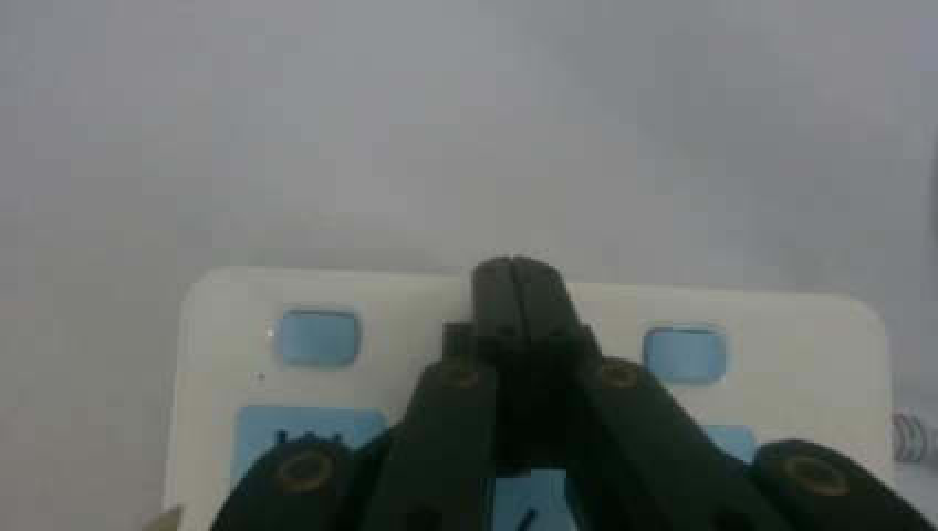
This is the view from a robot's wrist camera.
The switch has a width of 12 millimeters.
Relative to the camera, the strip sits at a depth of 112 millimeters.
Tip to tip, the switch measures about 19 millimeters.
